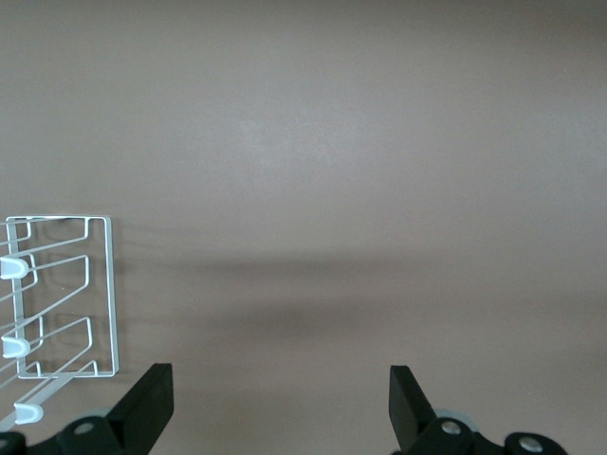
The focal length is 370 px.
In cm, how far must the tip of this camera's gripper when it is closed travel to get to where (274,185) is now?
36.2

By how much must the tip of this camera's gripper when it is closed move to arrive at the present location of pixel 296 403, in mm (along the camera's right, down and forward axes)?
(-4, 190, 372)

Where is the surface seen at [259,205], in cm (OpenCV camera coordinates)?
(-6.4, -3.6, 50.5)

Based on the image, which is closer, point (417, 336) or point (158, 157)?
point (158, 157)

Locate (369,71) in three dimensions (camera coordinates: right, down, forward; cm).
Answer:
(8.4, -21.5, 49.0)

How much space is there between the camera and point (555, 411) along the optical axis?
551mm

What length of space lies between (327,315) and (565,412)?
395 millimetres

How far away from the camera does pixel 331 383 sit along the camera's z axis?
0.54 meters

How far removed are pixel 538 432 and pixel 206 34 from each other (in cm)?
74.6

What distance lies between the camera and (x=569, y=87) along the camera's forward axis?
19.73 inches

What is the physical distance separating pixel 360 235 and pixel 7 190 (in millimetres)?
484

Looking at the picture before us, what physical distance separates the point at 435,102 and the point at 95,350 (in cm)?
58.7

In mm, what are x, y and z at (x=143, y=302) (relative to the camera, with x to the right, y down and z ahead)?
(-228, 100, 513)

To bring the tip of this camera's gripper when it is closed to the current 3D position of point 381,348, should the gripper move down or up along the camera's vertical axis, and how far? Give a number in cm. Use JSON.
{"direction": "down", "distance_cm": 10.7}

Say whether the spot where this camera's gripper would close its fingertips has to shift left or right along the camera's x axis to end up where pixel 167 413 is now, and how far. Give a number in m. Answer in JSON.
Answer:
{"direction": "left", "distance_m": 0.045}

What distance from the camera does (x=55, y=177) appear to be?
1.613 ft

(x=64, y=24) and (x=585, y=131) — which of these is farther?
(x=585, y=131)

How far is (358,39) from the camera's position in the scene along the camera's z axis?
0.49m

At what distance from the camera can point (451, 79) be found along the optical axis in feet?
1.62

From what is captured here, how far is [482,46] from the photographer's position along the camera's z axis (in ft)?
1.61

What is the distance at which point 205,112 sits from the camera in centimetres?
48.9

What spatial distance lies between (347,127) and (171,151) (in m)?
0.24

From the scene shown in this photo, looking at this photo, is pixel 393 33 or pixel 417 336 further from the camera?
pixel 417 336

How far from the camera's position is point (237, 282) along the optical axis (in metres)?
0.52

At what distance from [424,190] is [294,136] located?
0.19 meters
